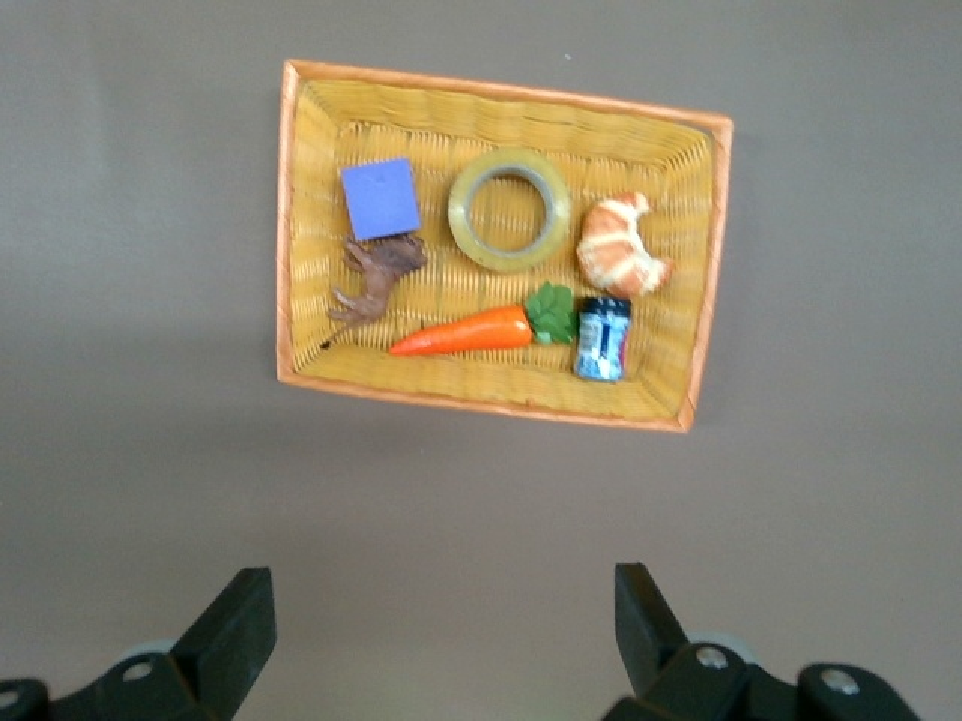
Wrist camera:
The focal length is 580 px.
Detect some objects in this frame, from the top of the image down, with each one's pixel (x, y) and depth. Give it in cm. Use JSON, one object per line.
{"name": "yellow wicker basket", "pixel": [334, 116], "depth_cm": 53.4}
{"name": "tape roll", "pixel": [528, 164], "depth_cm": 52.6}
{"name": "blue square block", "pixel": [381, 199], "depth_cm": 51.0}
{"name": "toy croissant", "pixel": [614, 257], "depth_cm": 53.7}
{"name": "orange toy carrot", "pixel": [547, 316], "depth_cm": 55.2}
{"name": "small blue jar", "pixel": [605, 322], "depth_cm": 54.8}

